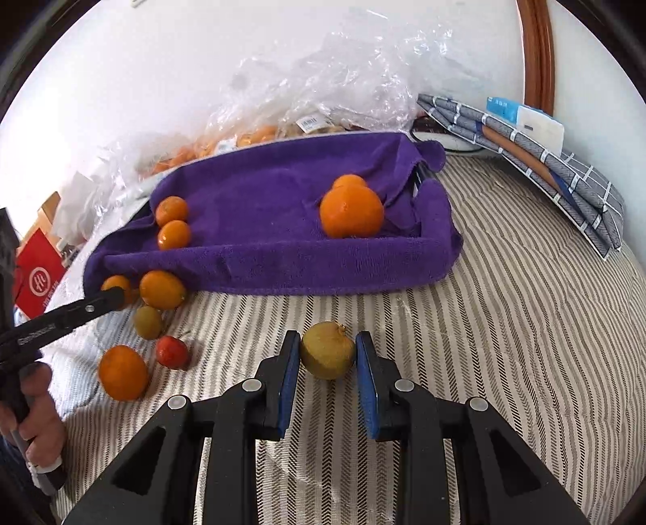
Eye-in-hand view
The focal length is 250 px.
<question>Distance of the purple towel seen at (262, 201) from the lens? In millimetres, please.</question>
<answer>around 241 millimetres</answer>
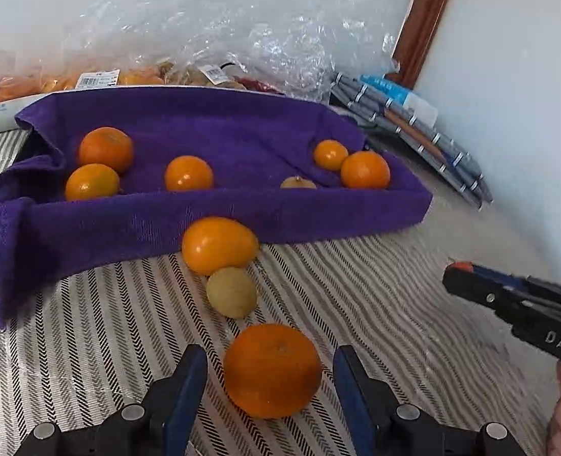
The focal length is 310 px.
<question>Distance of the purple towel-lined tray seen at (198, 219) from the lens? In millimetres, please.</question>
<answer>around 163 millimetres</answer>
